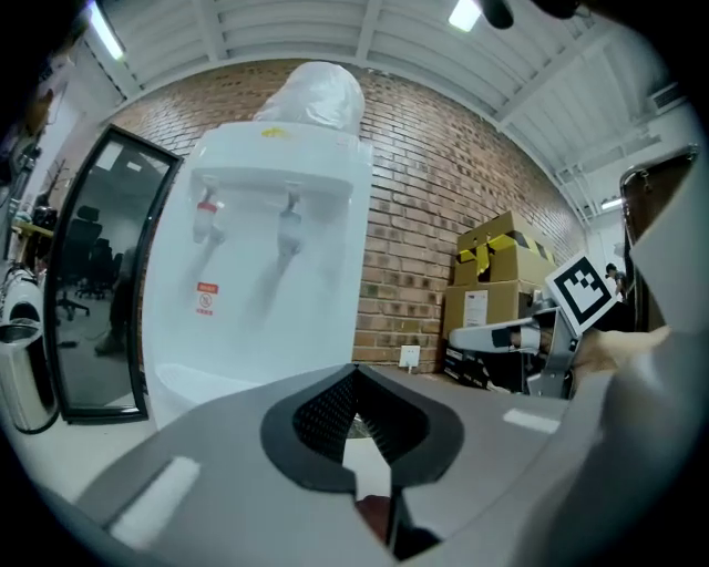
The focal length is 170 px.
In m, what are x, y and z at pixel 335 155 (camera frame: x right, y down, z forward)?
(-0.025, -0.179, 0.202)

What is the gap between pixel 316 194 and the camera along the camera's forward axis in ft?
0.74

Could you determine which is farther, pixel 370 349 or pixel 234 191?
pixel 370 349

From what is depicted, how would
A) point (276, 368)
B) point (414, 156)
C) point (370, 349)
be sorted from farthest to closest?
1. point (414, 156)
2. point (370, 349)
3. point (276, 368)

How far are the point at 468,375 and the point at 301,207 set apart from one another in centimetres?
72.9

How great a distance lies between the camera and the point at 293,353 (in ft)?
0.66

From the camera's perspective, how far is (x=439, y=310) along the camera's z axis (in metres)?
0.67

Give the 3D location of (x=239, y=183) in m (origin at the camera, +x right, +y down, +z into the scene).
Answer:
(-0.163, -0.143, 0.192)

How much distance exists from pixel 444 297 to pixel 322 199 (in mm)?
670

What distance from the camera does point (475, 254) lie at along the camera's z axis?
54.5 cm

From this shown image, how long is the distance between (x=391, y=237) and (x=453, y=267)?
1.096ft

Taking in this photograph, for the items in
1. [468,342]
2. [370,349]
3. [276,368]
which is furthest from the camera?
[370,349]

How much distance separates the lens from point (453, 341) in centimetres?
18.0

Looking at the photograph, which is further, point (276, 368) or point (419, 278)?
point (419, 278)

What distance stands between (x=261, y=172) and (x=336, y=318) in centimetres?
21.4

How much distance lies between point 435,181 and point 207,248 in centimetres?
96.5

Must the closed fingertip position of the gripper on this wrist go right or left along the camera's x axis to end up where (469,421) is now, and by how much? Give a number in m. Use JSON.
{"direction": "right", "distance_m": 0.036}

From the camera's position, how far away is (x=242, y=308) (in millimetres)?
194

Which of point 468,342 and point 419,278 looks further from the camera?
point 419,278

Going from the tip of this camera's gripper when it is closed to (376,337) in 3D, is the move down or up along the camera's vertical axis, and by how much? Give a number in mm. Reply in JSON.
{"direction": "down", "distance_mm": 158}

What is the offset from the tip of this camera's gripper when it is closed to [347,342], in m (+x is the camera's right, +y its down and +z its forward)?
(-0.015, 0.019, 0.083)

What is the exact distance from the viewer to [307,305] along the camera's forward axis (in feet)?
0.70

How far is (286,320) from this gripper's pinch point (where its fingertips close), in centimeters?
13.4

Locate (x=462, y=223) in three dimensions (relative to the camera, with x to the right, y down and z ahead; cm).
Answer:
(56.5, -30.6, 74.4)

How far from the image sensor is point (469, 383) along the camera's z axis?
48.3cm

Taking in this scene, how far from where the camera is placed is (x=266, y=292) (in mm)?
203

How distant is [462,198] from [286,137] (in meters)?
0.94
